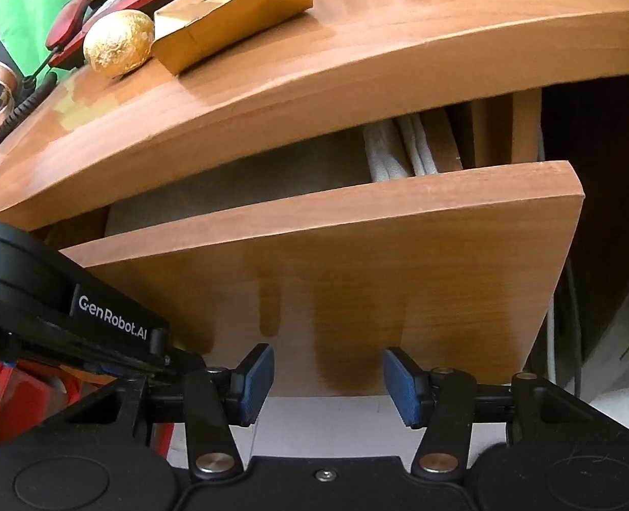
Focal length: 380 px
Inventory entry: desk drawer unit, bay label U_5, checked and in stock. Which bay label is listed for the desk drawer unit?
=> The bay label listed is U_5.
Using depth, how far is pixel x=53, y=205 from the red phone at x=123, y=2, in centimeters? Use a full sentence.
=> The distance of pixel x=53, y=205 from the red phone at x=123, y=2 is about 25.6 cm.
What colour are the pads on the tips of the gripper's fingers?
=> Dark blue.
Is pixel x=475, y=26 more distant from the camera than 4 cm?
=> yes
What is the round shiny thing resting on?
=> It is resting on a wooden desktop with a curved front edge.
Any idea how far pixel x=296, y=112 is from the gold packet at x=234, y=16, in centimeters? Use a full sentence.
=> The straight-line distance between pixel x=296, y=112 and the gold packet at x=234, y=16 is 3.9 cm.
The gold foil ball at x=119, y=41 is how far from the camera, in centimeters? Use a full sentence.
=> The picture puts the gold foil ball at x=119, y=41 at a depth of 14.3 cm.
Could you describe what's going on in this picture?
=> A black gripper with two blue-tipped fingers is in front of a partly open wooden drawer under a curved desktop. On top, near the upper left, are a shiny gold ball, a gold box-like item and part of something dark red with a coiled cord. Some pale material can be seen inside the drawer.
